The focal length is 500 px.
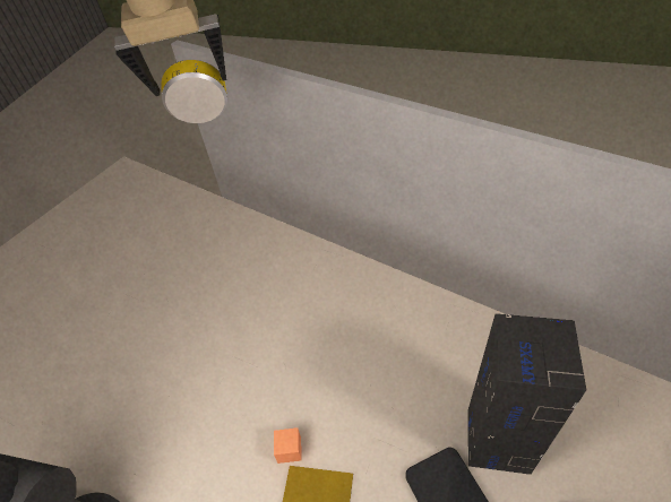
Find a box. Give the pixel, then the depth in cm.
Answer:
(523,391), 43.6 cm

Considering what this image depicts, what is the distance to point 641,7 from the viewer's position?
6.962 ft

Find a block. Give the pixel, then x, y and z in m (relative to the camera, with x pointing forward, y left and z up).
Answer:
(287,446), at (0.599, 0.057, -0.236)

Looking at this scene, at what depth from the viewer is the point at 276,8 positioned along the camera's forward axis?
261.9cm

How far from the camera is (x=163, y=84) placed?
653 mm

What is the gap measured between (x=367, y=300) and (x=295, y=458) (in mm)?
259

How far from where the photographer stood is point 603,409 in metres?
0.625

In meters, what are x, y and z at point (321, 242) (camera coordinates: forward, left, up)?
(0.857, 0.023, 0.014)

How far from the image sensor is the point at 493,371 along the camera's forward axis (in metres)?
0.458

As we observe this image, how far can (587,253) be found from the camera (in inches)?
33.56

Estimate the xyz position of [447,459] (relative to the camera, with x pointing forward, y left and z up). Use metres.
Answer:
(0.593, -0.135, -0.251)

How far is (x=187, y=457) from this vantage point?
2.067ft

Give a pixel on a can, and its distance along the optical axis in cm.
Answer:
[194,92], 65.9 cm

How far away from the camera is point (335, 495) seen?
1.908 feet
